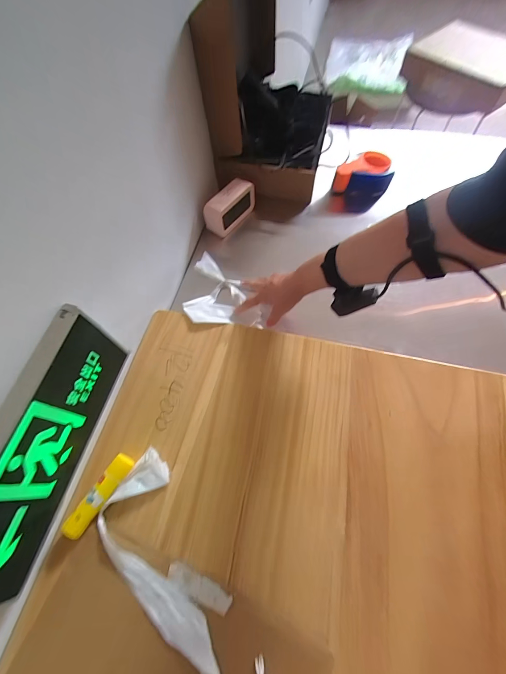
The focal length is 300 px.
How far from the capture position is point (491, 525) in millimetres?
435

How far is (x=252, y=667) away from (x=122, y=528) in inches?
9.22

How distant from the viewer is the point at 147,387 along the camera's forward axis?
1.732 feet

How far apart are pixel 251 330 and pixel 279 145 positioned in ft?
1.748

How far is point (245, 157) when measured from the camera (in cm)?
69.9

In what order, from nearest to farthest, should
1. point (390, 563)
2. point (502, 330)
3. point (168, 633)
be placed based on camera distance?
point (168, 633)
point (390, 563)
point (502, 330)

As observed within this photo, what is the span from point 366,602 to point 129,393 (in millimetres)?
463

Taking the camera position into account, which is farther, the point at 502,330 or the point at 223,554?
the point at 502,330

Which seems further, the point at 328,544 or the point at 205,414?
the point at 205,414

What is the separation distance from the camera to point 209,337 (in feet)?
1.851

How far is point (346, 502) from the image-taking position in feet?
1.459

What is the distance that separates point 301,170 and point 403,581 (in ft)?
2.713

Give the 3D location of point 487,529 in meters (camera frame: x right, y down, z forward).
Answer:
(0.344, 0.282, 0.433)

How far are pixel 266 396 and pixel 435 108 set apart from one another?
123.7cm

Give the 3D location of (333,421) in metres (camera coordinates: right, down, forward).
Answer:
(0.136, 0.142, 0.500)

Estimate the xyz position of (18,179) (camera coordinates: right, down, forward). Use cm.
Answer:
(-51.5, -34.5, 64.8)

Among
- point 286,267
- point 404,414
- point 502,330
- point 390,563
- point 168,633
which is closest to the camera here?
point 168,633

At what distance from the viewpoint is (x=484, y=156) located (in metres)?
1.101

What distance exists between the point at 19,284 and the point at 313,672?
0.896 metres

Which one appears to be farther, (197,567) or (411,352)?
(411,352)

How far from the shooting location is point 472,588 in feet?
1.318

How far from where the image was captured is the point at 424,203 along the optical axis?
33.7 cm

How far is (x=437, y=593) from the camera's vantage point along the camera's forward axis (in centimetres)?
39.8
